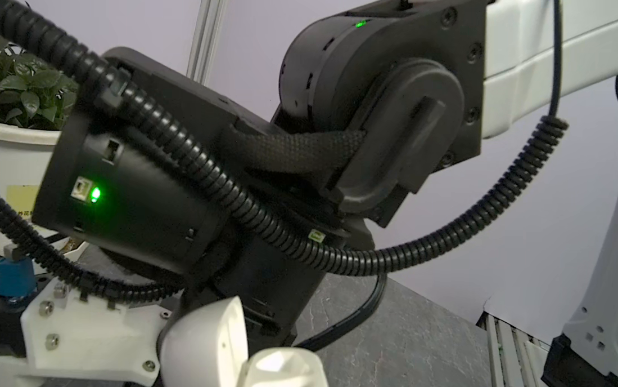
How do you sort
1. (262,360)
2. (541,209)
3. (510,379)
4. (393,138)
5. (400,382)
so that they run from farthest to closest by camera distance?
(541,209), (510,379), (400,382), (393,138), (262,360)

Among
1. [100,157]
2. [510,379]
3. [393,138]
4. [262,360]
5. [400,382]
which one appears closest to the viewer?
[262,360]

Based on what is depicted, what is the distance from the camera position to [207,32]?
824mm

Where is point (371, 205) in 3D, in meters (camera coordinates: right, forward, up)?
(0.021, 0.134, -0.004)

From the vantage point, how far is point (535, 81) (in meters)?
0.175

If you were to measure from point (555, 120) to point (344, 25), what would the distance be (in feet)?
0.300

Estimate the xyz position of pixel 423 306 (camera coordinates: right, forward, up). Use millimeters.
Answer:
(188, 640, -179)

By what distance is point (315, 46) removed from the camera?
0.142 m

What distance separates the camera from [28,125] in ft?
1.068

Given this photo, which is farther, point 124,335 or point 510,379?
point 510,379

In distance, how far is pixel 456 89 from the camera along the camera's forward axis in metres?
0.138

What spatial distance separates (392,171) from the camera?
0.436ft

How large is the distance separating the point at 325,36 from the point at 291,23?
695 mm

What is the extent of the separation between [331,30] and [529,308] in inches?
28.38

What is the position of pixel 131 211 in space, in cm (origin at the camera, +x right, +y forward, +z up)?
(-5.8, 11.8, -0.6)

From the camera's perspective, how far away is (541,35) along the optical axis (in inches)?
6.71

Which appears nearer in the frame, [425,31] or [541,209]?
[425,31]

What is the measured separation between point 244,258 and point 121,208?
46mm

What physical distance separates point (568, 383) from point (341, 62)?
388 millimetres

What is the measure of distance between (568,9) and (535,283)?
0.634 metres

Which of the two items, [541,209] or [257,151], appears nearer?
[257,151]

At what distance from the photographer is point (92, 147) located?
111 millimetres

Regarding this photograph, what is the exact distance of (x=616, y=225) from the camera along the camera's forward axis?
1.012 ft
